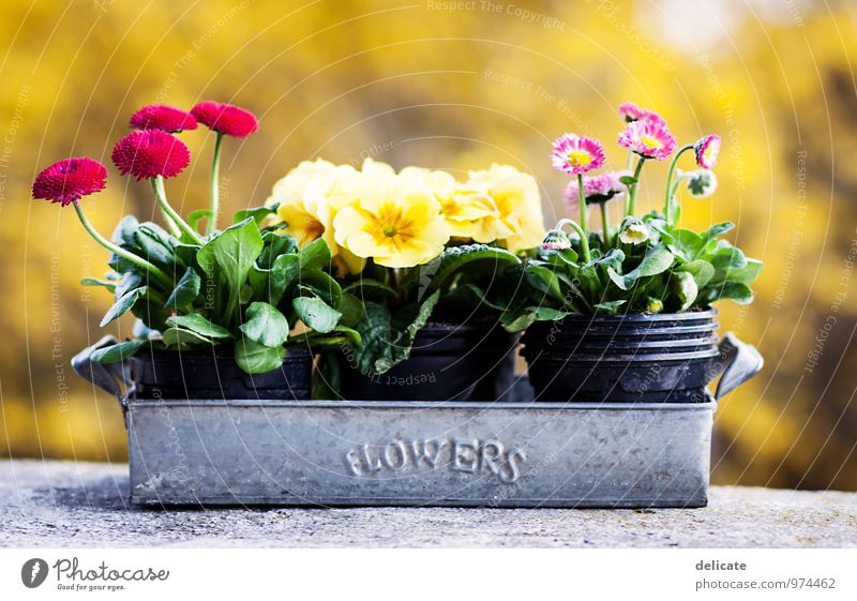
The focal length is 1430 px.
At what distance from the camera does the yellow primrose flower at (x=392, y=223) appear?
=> about 76.9 cm
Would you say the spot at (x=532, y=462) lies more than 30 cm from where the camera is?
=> yes
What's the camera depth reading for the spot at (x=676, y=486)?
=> about 75.3 cm
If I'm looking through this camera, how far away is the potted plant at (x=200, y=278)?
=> about 73.6 cm
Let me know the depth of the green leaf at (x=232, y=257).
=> about 72.5 cm
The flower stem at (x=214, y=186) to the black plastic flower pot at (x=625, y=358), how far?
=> about 24.1 cm
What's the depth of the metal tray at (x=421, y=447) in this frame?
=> about 74.7 cm
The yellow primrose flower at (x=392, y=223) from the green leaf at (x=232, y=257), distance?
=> about 9.3 cm
